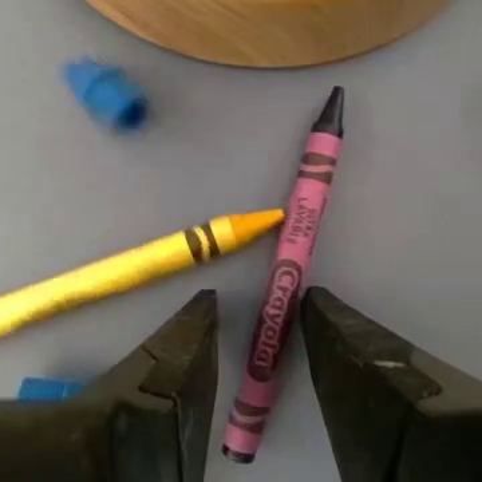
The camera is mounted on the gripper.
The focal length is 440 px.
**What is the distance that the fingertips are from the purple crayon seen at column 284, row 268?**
0.5 in.

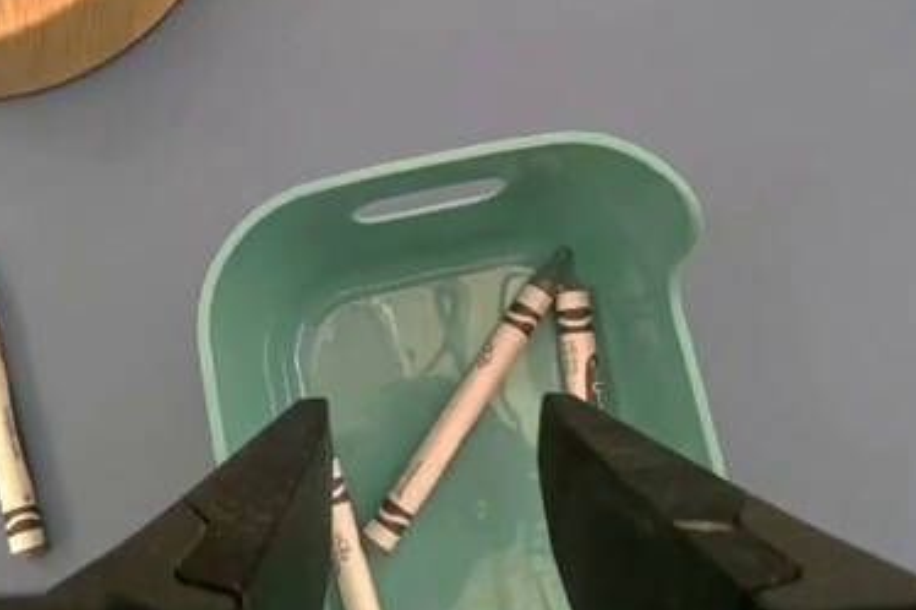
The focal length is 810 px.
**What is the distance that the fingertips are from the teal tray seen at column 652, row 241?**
3.9 in.

